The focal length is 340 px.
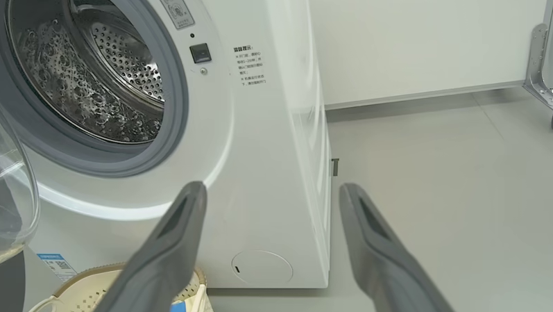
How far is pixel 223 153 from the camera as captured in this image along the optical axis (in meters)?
0.436

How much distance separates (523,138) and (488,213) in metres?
0.290

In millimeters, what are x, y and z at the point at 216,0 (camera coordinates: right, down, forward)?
(-59, -150, 328)

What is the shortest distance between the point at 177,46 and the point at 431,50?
0.753 m

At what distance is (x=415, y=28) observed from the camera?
2.893 ft

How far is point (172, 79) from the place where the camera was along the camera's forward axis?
15.59 inches

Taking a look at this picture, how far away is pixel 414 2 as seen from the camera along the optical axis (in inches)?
33.41

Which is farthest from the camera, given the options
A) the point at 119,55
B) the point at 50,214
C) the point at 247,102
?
the point at 119,55

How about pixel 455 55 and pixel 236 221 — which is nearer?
pixel 236 221

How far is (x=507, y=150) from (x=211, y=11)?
783 millimetres

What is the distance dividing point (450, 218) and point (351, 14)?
1.753 feet

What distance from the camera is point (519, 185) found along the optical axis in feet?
2.359

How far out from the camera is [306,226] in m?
0.492

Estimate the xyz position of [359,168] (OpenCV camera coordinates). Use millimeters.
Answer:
(204, 32, 872)

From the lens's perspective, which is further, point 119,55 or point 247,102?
point 119,55

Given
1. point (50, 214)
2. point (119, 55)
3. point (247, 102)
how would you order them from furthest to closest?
point (119, 55), point (50, 214), point (247, 102)

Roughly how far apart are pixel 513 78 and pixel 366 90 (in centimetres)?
38.1

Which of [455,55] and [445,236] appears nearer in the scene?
[445,236]

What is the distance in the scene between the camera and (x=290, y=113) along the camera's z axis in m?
0.392

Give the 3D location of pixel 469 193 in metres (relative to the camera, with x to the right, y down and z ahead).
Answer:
(0.398, 0.078, 0.730)

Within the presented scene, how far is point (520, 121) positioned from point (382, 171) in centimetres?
39.3

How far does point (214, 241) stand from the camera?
1.749 ft

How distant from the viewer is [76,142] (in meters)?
0.525
